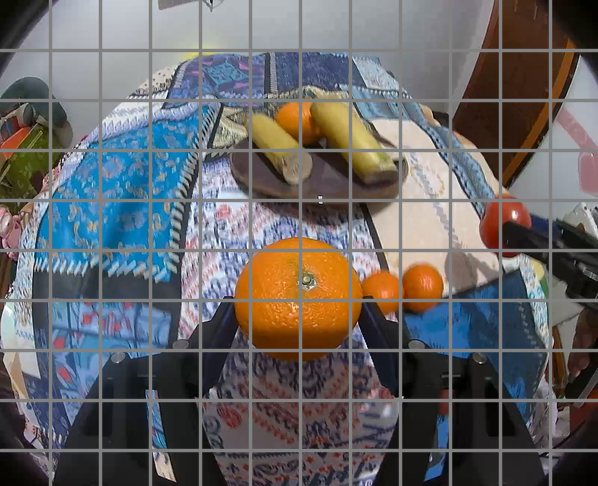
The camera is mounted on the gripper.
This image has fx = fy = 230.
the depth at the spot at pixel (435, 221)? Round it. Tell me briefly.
22 centimeters.
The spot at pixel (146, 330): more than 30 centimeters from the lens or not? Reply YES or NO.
NO.
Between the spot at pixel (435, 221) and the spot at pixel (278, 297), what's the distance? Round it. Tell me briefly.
About 20 centimeters.
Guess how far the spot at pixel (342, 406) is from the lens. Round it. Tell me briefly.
Looks like 12 centimeters.
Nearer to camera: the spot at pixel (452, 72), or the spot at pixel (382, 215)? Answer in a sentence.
It looks like the spot at pixel (382, 215) is nearer.
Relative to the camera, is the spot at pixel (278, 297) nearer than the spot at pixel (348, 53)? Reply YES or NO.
YES.
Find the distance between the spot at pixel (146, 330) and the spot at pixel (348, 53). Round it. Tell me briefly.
68 centimeters or so.
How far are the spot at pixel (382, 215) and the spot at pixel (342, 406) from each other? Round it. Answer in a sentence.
It comes to 17 centimeters.
